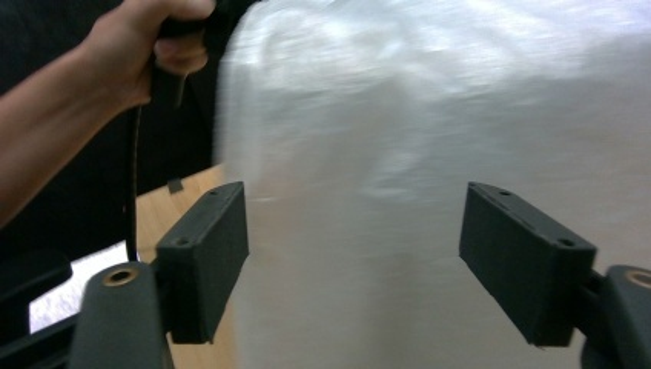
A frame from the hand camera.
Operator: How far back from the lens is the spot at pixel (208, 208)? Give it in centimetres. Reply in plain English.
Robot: 8.8 centimeters, roughly.
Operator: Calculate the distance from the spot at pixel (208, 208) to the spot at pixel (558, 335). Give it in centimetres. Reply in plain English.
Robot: approx 8.5 centimeters
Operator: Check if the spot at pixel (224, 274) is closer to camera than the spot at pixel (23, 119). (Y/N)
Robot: Y
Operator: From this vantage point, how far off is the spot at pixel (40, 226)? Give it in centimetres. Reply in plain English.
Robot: Roughly 108.8 centimeters from the viewpoint.
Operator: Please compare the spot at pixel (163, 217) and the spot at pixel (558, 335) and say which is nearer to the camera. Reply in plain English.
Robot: Going with the spot at pixel (558, 335).
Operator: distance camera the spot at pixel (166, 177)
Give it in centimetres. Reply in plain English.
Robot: It's roughly 121.4 centimeters from the lens.
